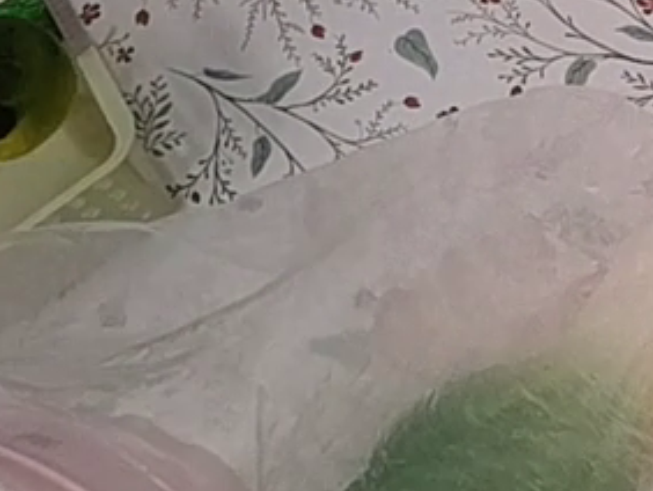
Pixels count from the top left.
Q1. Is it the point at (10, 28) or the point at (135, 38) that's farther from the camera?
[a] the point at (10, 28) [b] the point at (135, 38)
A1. b

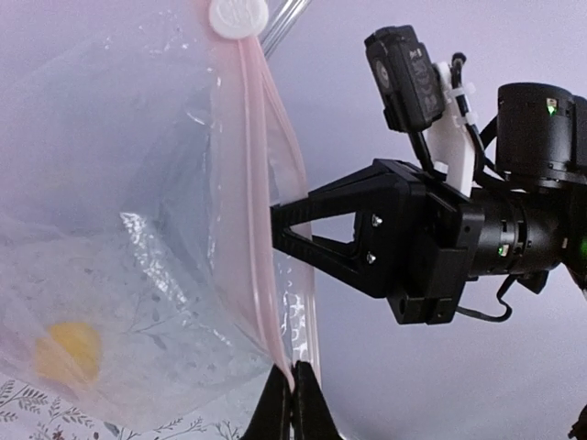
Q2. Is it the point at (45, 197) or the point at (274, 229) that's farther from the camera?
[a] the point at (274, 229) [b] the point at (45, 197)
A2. b

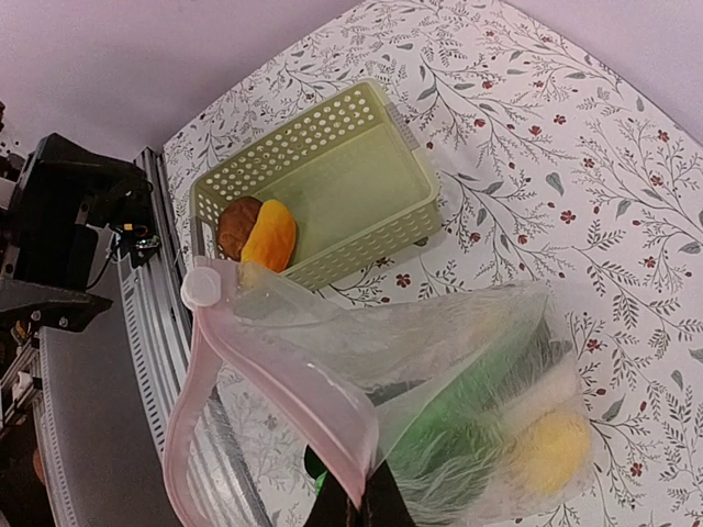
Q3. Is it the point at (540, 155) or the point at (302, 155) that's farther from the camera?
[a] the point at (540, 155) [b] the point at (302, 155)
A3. b

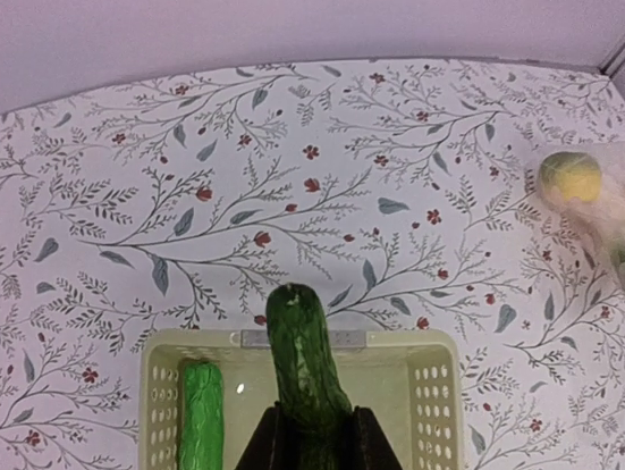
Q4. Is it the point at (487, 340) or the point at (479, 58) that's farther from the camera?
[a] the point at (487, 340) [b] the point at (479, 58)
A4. b

